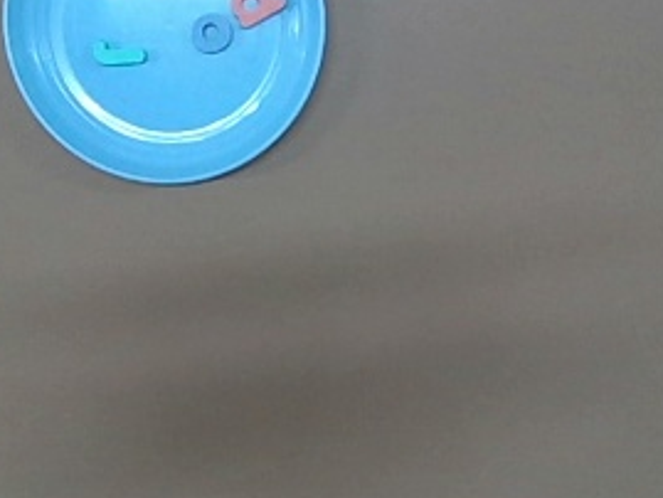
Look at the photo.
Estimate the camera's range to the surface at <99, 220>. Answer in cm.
62.3 cm
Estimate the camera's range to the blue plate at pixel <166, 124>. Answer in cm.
60.3 cm
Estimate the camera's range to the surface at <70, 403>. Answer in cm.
64.9 cm
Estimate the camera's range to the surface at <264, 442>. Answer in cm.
66.1 cm
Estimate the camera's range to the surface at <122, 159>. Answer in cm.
59.8 cm
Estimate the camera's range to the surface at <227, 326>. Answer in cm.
64.2 cm
